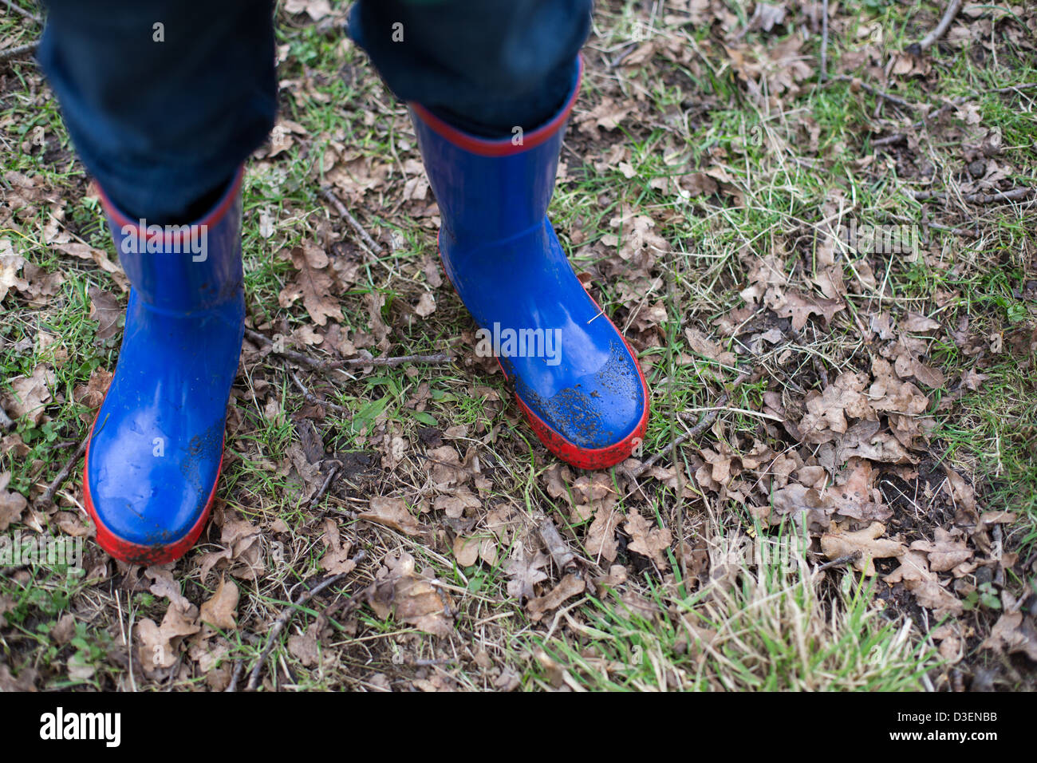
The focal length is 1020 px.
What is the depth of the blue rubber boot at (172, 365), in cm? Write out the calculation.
Opposite edges: (241, 170), (123, 560)
Real size ≈ 26.6 cm
Size in the image = √((241 − 123)² + (560 − 170)²) = 407 px
Depth = focal length × real size / size in the image = 1020 × 26.6 / 407 = 66.7 cm
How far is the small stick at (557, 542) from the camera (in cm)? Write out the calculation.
Opposite edges: (543, 520), (572, 570)
Real size ≈ 4.0 cm
Size in the image = √((572 − 543)² + (570 − 520)²) = 58 px
Depth = focal length × real size / size in the image = 1020 × 4.0 / 58 = 70.3 cm
